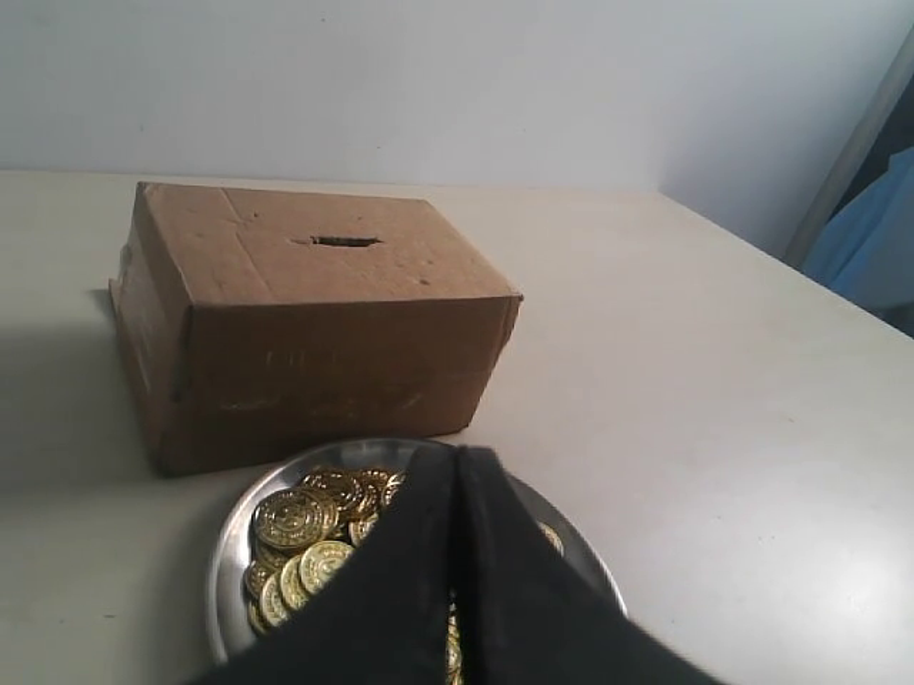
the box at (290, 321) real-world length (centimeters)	23
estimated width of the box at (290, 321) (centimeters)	16
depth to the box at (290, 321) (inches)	13
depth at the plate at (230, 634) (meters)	0.29
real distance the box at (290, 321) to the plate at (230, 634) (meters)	0.14
